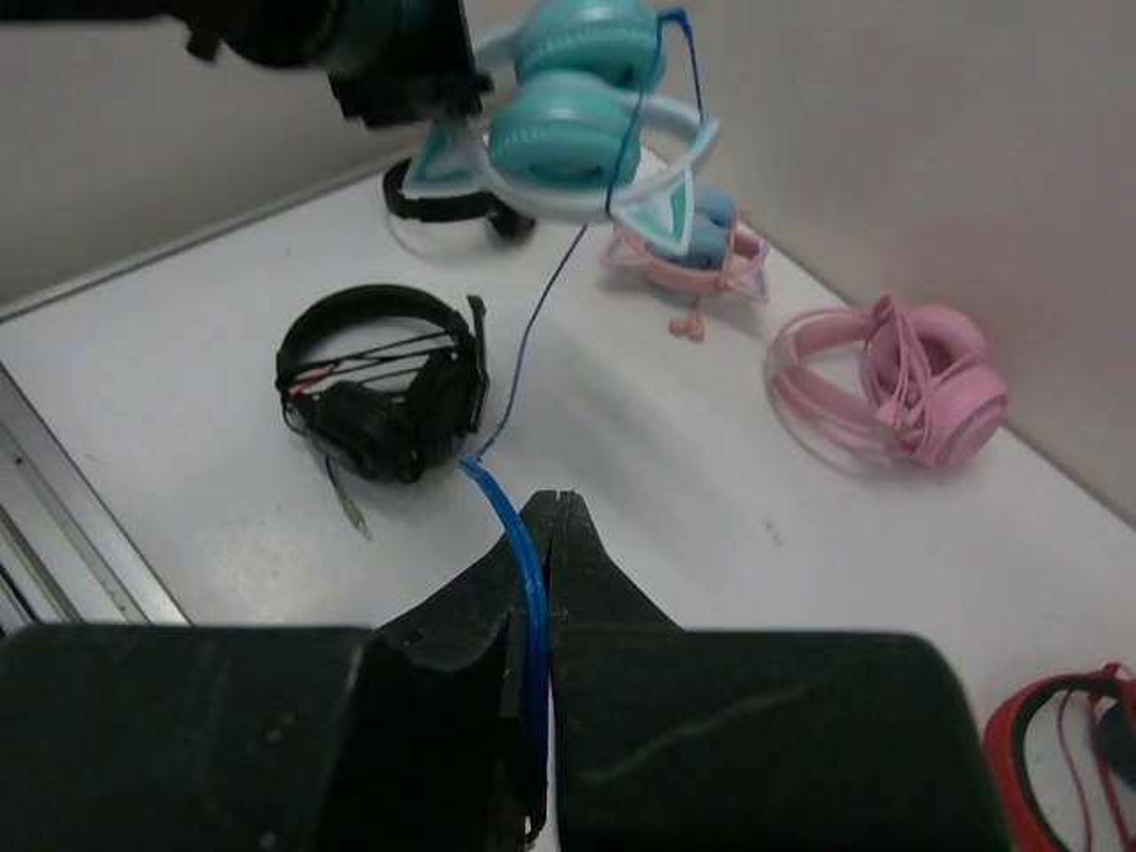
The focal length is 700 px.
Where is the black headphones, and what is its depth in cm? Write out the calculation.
Position in the image: (380, 433)
Opposite edges: (276, 383), (487, 383)
Size in the image = 487 − 276 = 211 px
Physical size ≈ 16.1 cm
Depth = focal length × physical size ÷ size in the image = 700 × 16.1 ÷ 211 = 53.4 cm
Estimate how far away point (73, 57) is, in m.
0.518
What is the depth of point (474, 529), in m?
0.543
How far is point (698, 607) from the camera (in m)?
0.547
